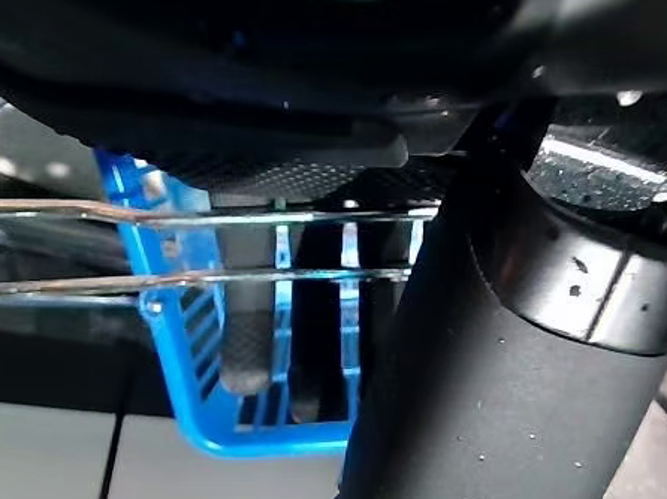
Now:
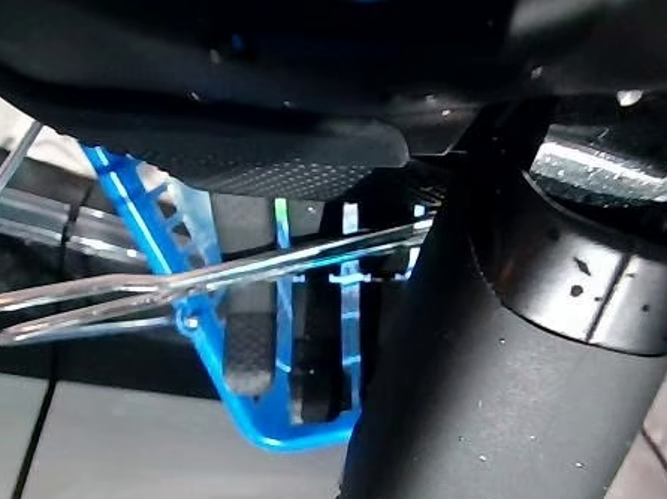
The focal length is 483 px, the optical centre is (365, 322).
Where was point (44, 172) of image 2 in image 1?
hidden
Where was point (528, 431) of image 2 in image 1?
moved
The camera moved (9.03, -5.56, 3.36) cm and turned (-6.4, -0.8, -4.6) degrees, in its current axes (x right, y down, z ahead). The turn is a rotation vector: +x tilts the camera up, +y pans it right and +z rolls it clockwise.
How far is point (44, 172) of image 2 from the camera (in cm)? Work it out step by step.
Match in image 1: hidden, so can't triangulate
Estimated depth ≈ 57.6 cm
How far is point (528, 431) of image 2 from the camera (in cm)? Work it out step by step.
Match in image 1: it moved, so can't triangulate
Estimated depth ≈ 7.1 cm
